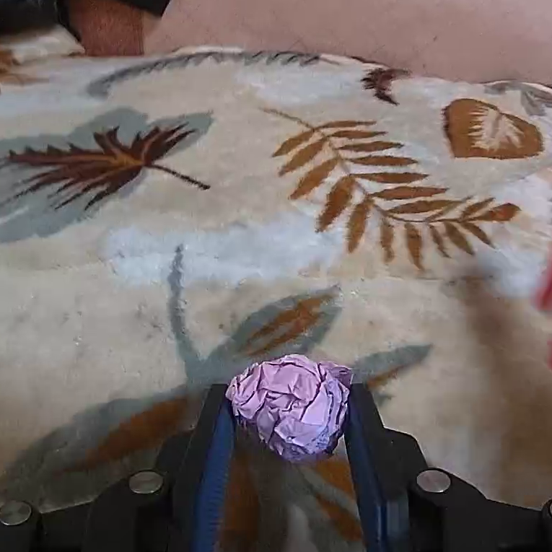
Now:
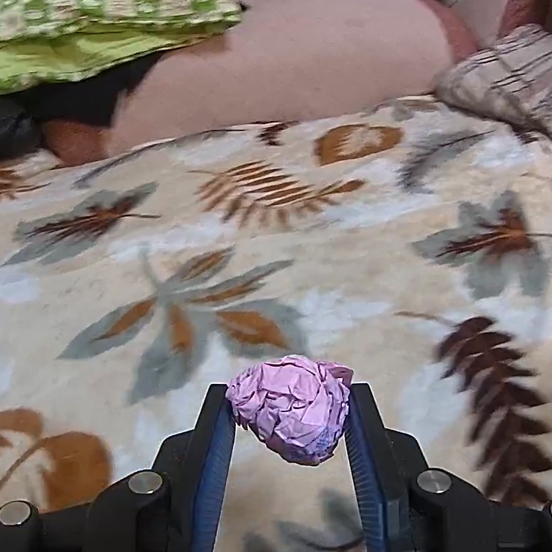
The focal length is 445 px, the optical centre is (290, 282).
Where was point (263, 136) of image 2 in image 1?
[367, 82]
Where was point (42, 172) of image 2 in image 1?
[50, 60]
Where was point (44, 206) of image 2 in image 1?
[32, 117]
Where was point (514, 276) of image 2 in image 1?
out of view
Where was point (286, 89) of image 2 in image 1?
[403, 27]
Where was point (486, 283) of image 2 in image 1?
out of view
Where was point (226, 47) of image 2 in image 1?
out of view
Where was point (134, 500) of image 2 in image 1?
on the gripper
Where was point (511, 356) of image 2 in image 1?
out of view
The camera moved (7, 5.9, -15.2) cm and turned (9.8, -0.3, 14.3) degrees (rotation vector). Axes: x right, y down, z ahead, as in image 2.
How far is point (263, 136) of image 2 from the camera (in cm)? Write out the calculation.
Match in image 1: (367, 82)
Lens distortion: too large to triangulate
Depth ≈ 55.4 cm
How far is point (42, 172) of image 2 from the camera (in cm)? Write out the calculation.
Match in image 1: (50, 60)
Lens distortion: too large to triangulate
Depth ≈ 51.5 cm
